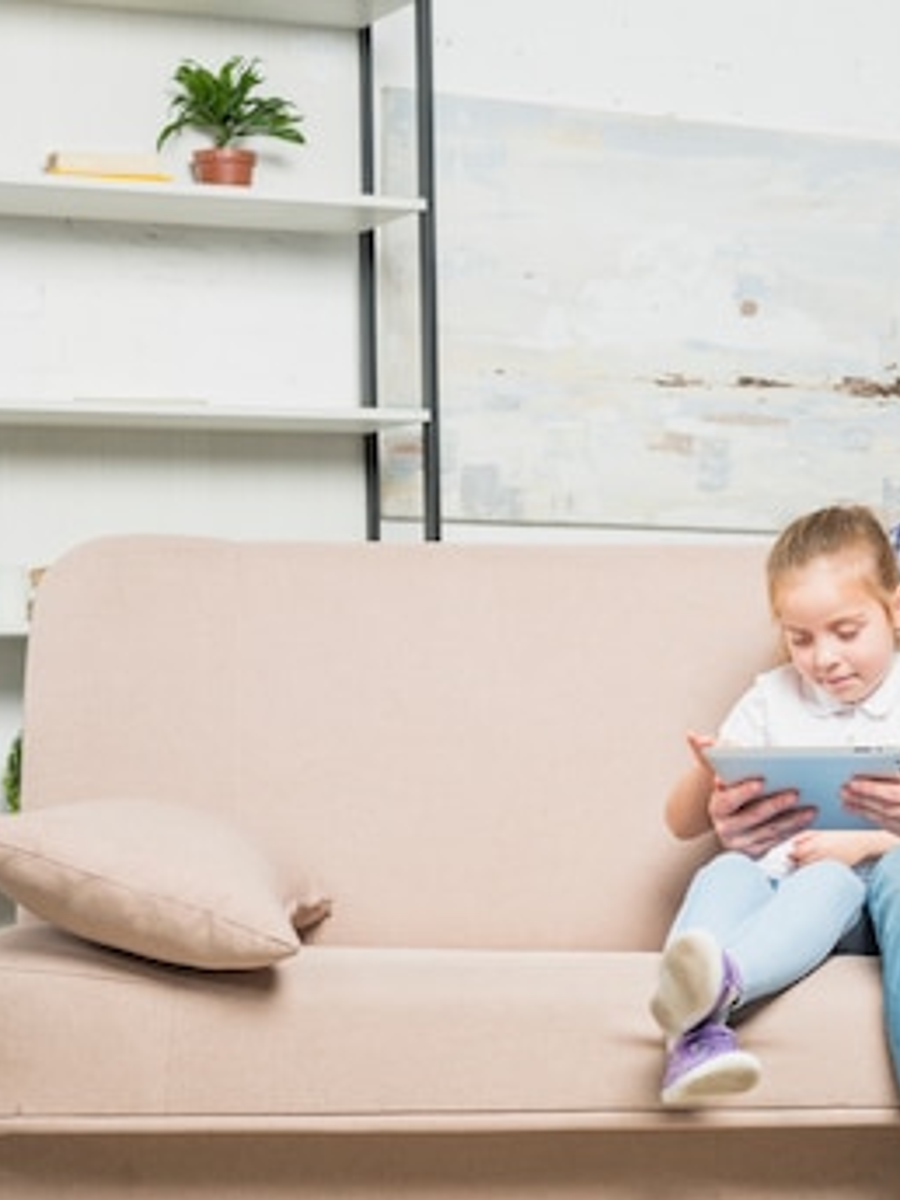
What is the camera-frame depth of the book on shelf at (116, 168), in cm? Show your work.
Edge pixels: (43, 167), (172, 173)
Actual span across the line of sight ≈ 20.6 cm
Span in the image = sqrt((172 - 43)^2 + (173 - 167)^2) = 129 px
Focal length ≈ 2610 px
Depth = focal length * actual span / span in the image = 2610 * 20.6 / 129 = 416.8 cm
